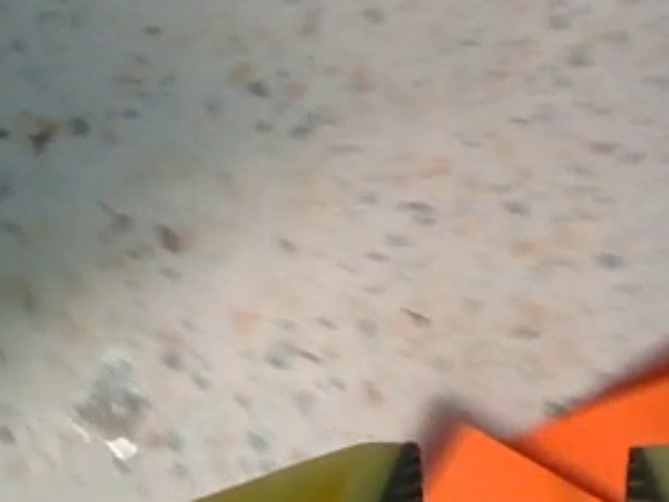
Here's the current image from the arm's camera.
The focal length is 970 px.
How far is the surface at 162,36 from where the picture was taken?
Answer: Estimated at 117 mm.
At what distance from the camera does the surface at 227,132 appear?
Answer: 123 mm.
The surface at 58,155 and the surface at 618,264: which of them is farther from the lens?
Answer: The surface at 618,264 is further.
